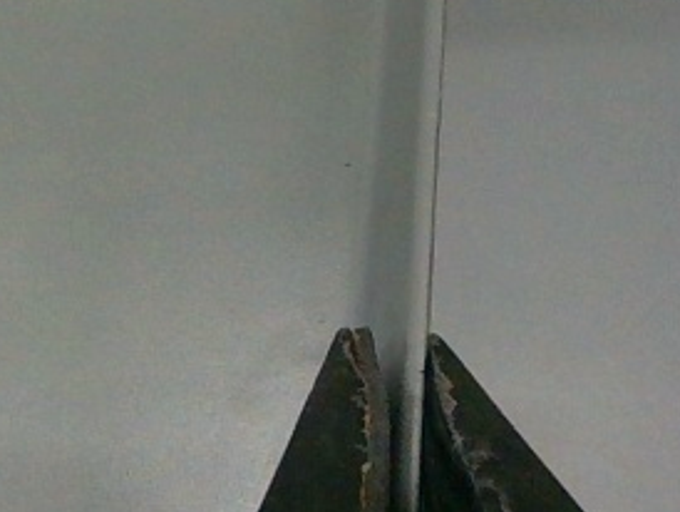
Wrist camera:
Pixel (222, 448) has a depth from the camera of 11.2 cm.
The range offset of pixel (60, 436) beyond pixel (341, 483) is 3.4 cm.
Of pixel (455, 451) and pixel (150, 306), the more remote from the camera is pixel (150, 306).
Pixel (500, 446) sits 8.5 cm from the camera.
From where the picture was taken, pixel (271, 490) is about 7.8 cm away.
